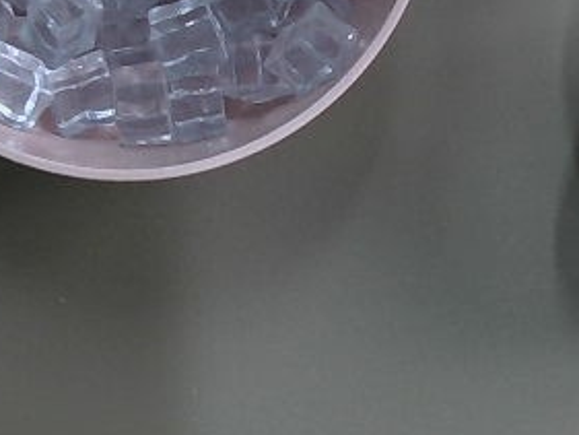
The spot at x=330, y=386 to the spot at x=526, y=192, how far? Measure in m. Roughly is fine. Looks like 0.11 m.
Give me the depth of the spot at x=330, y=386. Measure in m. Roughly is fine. That's 0.39 m.
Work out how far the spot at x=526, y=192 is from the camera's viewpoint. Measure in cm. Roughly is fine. 40 cm, roughly.
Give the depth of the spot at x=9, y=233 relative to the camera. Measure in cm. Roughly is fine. It's 39 cm away.
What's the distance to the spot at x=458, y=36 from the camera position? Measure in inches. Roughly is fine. The depth is 16 in.
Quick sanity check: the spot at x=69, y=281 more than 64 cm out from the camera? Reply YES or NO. NO
